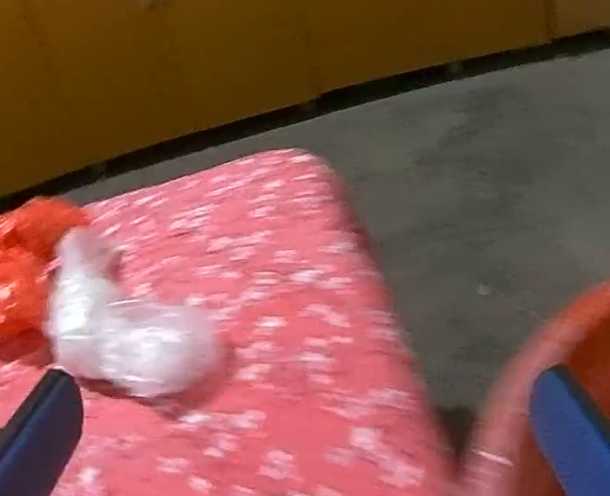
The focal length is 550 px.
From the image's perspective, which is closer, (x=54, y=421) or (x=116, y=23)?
(x=54, y=421)

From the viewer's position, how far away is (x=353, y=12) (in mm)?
1453

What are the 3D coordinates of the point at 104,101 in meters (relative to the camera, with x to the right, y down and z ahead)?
(-0.599, -0.434, 1.516)

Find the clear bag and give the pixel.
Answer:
[134, 329]

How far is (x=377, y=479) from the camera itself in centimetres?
20.8

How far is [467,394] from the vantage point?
2.600 ft

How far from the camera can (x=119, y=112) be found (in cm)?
154.2

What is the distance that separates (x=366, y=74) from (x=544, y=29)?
0.608 meters

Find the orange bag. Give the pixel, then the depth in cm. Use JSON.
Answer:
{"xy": [5, 280], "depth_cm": 30.0}

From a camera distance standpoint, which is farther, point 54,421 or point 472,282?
point 472,282

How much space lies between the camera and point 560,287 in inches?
35.52

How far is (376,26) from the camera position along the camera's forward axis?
58.49 inches

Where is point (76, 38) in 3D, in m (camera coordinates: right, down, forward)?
(-0.658, -0.594, 1.389)

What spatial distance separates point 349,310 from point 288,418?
71 millimetres

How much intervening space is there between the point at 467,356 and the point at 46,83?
4.491ft

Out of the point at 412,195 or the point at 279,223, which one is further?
the point at 412,195

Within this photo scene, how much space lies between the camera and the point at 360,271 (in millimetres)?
315

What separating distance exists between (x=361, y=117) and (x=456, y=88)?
0.314 metres

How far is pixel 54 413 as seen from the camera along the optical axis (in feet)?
0.314
